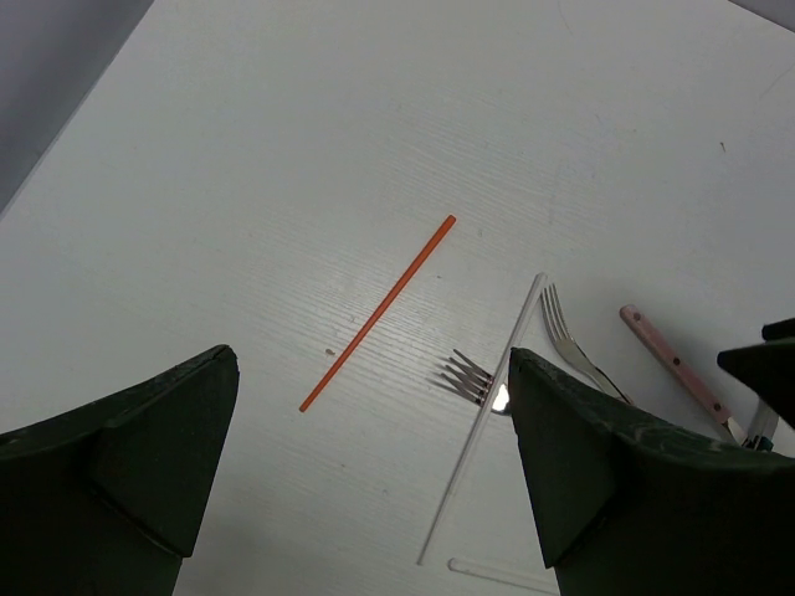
The red chopstick lies to the gripper's right.
Right now, the patterned handle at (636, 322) is 0.315 m from the gripper tips.
The red chopstick sits 0.390 m from the camera.
Moving straight along its axis, the tool tip reaches the level of the silver fork at (562, 338) after 0.140 m.
Lining my fingers up with the silver fork at (562, 338) takes a sideways move of 0.141 m right.
